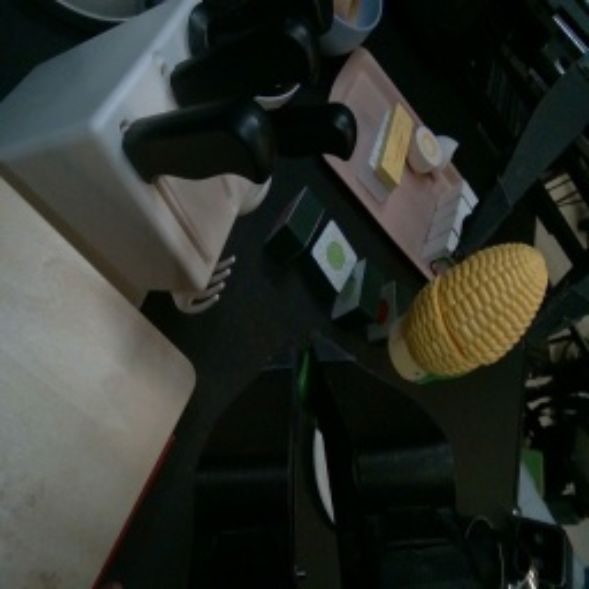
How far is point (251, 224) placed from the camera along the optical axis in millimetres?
292

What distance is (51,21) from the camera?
0.24 meters

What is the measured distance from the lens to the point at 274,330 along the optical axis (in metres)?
0.28

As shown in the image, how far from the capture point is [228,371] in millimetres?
258

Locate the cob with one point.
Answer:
[472,311]

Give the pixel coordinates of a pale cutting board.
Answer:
[70, 394]

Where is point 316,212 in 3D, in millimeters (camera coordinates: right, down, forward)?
(16, -49, 280)

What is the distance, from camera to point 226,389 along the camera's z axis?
25.5 cm

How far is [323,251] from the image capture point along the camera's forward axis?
0.966 feet

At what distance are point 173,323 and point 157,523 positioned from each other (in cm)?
9.4

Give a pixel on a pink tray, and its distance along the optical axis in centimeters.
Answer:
(380,196), 36.7 centimeters

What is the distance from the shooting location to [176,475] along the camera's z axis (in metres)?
0.23

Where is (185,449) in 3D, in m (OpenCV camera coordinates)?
(-0.071, 0.074, 0.231)

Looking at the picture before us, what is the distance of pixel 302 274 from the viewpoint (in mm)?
306
